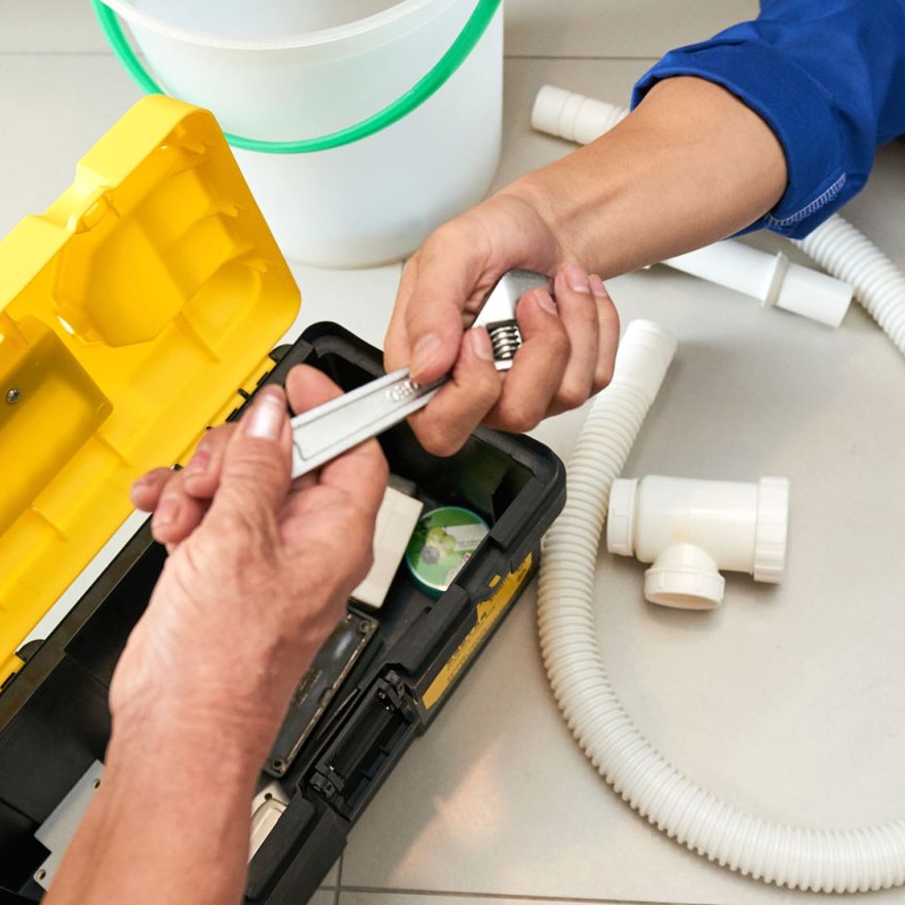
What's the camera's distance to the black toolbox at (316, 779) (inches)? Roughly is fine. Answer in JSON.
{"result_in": 30}

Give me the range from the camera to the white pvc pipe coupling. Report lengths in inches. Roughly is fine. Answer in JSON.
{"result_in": 35}

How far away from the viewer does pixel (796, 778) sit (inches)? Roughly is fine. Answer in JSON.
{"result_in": 34}

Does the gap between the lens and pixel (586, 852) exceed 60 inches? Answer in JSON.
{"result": false}

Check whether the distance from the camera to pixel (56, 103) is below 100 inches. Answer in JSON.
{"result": true}

